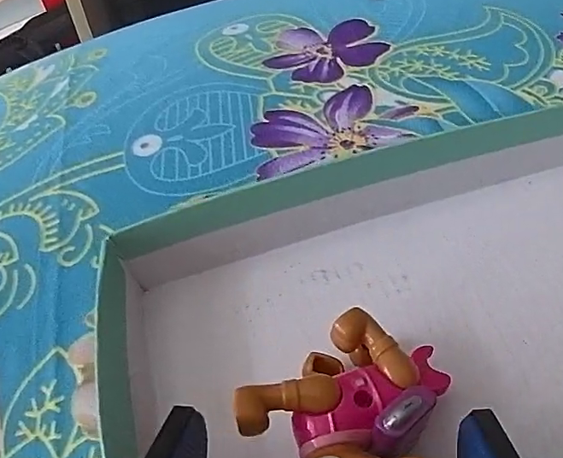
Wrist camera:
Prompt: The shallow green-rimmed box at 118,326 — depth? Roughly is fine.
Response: That's 6 inches.

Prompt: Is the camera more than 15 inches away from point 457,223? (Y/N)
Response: N

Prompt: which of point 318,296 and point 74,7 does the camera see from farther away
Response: It's point 74,7.

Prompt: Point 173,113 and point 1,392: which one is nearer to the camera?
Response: Point 1,392, by the look of it.

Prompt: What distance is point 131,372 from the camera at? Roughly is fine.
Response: It's roughly 6 inches from the lens.

